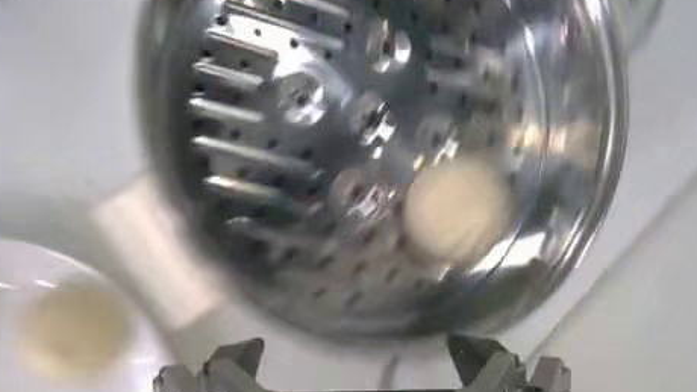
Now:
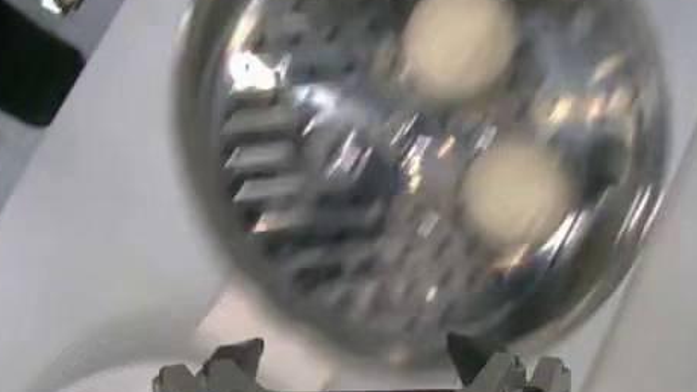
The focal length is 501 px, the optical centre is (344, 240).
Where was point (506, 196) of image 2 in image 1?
[447, 203]
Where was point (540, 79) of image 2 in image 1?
[518, 113]
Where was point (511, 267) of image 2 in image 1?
[428, 276]
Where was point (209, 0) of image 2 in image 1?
out of view
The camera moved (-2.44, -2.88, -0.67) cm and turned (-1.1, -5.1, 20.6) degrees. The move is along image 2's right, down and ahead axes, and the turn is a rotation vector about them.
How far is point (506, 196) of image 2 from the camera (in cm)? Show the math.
In image 1: (447, 203)
Lens distortion: small
Without the rotation = (447, 203) rotated by (1.1, 5.1, -20.6) degrees = (472, 150)
Shift in y = 150 − 196 = -46 px
Pixels from centre = 150 − 240 = -90 px
Depth = (focal length × move down − pixels from centre × move ahead) / shift = (501 × (-2.88) − (-90) × (-0.67)) / (-46) = (-1442.88 − 60.3) / (-46) = -1503.18 / (-46) = 32.7 cm
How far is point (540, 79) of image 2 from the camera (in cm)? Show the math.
In image 1: (518, 113)
Lens distortion: small
Without the rotation = (518, 113) rotated by (1.1, 5.1, -20.6) degrees = (509, 35)
Shift in y = 35 − 79 = -44 px
Pixels from centre = 35 − 240 = -205 px
Depth = (focal length × move down − pixels from centre × move ahead) / shift = (501 × (-2.88) − (-205) × (-0.67)) / (-44) = (-1442.88 − 137.35) / (-44) = -1580.23 / (-44) = 35.9 cm
